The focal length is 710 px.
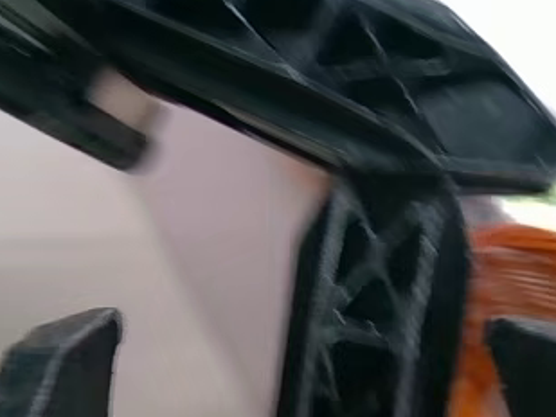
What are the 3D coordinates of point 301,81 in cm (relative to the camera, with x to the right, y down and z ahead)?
(0.3, -1.8, 10.5)

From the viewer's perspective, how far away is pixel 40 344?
0.084 metres

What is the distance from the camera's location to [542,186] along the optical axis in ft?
0.367

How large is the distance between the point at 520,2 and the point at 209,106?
803mm

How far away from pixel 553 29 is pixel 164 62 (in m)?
0.787

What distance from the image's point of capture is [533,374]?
0.303ft

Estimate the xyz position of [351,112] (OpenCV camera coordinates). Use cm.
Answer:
(1.1, -1.4, 10.2)

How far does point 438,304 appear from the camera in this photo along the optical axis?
3.85 inches

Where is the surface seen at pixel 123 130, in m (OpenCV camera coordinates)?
(-0.030, -0.015, 0.136)

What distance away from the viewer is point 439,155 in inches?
4.04

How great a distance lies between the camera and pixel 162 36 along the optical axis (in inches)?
4.50

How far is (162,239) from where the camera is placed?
17.20 inches

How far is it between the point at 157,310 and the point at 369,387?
1.006ft

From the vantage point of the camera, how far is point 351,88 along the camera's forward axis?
105 millimetres

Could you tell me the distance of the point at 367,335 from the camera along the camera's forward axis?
0.098 metres
